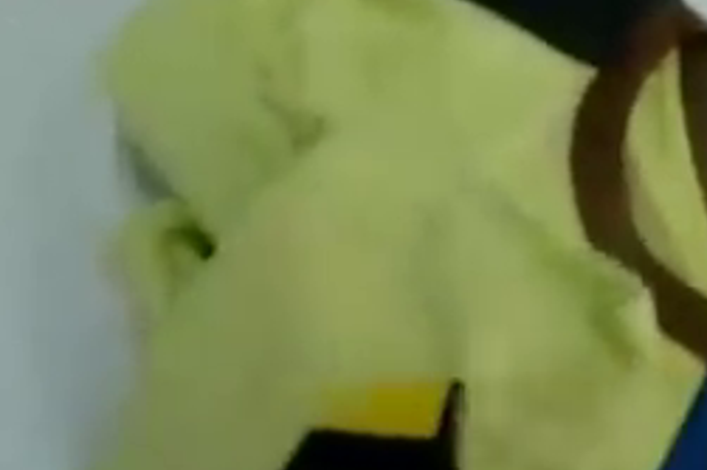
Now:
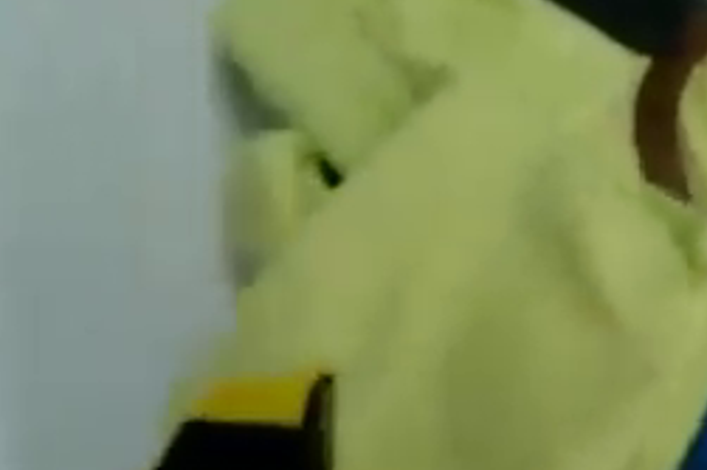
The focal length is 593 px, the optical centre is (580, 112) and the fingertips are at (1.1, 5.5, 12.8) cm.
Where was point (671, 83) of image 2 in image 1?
[618, 98]
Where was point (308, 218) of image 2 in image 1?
[175, 301]
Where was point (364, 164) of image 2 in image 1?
[246, 230]
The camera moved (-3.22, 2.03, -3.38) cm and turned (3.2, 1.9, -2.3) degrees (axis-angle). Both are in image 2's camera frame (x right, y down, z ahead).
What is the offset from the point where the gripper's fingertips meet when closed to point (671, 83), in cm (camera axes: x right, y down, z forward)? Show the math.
Match in image 1: (618, 98)
Lens distortion: small
Without the rotation = (618, 98) rotated by (-3.2, -1.9, 2.3) degrees = (598, 132)
Disparity in x = 598 - 671 = -73 px
Pixels from centre = 598 - 580 = 18 px
Depth = (focal length × move right - pixels from centre × move ahead) / disparity = (593 × (-3.22) - 18 × (-3.38)) / (-73) = (-1909.46 - (-60.84)) / (-73) = -1848.62 / (-73) = 25.3 cm
Right of the camera = (x - centre x) × depth / focal length = (671 - 580) × 25.3 / 593 = 3.9 cm
Down from the camera = (y - centre y) × depth / focal length = (83 - 112) × 25.3 / 593 = -1.2 cm
Offset = (right, down, depth) - fingertips = (3.9, -1.2, 25.3) - (1.1, 5.5, 12.8) = (2.8, -6.7, 12.5) cm
Would closing now pinch that exact spot? no
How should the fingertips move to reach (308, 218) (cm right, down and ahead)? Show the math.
Match in image 1: (175, 301)
Lens distortion: too large to triangulate
Estimated depth ≈ 14.6 cm
Right of the camera ≈ -7.3 cm
Down from the camera ≈ 2.8 cm
Offset = (right, down, depth) - fingertips = (-7.3, 2.8, 14.6) - (1.1, 5.5, 12.8) = (-8.4, -2.7, 1.8) cm
Would closing now pinch that exact spot? no
